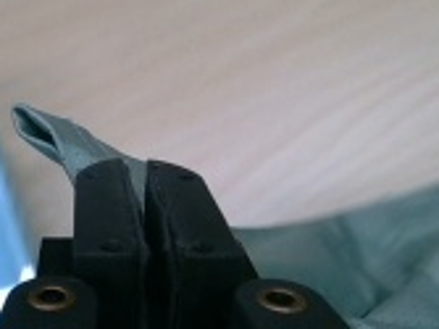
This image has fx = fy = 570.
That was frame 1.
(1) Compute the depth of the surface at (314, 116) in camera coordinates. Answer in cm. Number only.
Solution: 29.4
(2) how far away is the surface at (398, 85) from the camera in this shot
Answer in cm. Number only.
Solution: 30.2
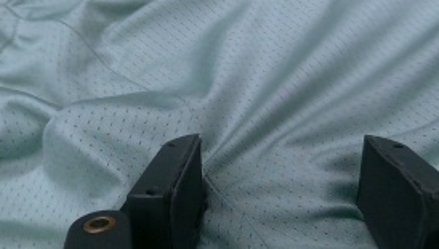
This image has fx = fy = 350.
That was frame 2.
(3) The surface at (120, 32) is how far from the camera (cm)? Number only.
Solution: 15.8
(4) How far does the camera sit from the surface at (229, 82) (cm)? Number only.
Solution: 12.9
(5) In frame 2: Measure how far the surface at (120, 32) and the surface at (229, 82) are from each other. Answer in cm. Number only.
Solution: 6.0
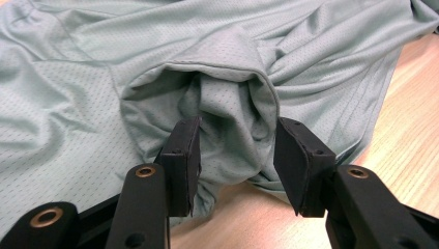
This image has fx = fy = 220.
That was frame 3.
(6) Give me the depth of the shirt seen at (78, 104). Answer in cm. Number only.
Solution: 13.9
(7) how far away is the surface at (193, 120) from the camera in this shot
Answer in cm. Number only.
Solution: 9.6
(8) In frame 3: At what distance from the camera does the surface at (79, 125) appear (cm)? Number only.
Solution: 13.3
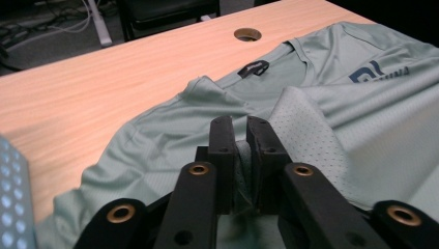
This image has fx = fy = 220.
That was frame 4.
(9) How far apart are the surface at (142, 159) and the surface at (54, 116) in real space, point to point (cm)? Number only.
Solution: 13.2
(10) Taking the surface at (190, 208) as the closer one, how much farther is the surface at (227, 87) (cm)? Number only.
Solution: 25.4
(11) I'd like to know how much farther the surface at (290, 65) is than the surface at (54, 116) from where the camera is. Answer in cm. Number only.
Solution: 8.0
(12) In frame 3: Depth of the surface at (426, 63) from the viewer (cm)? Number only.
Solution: 21.6
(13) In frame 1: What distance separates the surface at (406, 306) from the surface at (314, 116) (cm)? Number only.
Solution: 9.8
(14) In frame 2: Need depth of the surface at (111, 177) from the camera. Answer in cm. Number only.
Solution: 10.4
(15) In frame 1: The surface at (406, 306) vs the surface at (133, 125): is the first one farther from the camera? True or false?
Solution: false
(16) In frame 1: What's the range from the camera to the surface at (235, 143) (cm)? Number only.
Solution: 28.7
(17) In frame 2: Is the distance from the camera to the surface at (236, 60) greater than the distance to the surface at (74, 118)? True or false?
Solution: true
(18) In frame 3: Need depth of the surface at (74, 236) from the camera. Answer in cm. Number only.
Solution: 5.5
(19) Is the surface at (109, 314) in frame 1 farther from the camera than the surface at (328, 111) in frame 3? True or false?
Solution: false
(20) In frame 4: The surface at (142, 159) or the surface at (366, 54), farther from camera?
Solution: surface at (366, 54)
